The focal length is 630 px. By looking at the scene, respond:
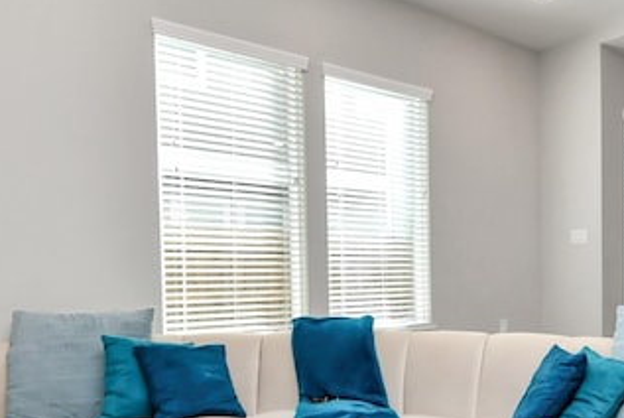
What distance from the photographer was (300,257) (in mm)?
4018

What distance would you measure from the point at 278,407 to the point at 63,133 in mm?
1708

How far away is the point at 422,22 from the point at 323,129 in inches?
49.3

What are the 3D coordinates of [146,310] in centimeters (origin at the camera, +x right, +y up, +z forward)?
(-78, -51, 324)

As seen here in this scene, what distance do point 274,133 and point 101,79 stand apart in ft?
3.15

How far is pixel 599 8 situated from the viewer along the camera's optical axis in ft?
15.0

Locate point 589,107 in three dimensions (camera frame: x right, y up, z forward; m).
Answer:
(2.23, 0.83, 4.87)

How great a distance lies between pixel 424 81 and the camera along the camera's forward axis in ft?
15.2

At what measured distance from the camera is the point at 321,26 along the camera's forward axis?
168 inches

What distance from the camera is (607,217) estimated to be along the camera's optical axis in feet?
15.4

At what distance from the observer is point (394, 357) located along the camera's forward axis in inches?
116

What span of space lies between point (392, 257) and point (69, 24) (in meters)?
2.28

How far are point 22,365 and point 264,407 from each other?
3.39 feet

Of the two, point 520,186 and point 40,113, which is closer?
point 40,113

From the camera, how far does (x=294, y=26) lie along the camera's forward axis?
4.16 metres

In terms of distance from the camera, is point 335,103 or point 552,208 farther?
point 552,208

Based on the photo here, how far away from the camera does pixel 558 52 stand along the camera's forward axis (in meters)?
5.22

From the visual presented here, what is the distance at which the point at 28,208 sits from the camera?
3.32 meters

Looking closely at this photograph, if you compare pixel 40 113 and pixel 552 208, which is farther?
pixel 552 208

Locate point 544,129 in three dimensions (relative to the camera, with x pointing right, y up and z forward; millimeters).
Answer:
(1986, 692, 5216)

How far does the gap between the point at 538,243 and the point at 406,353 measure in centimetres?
268

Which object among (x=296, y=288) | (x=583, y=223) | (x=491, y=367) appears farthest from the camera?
(x=583, y=223)

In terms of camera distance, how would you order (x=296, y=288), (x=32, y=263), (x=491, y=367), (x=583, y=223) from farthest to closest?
(x=583, y=223), (x=296, y=288), (x=32, y=263), (x=491, y=367)
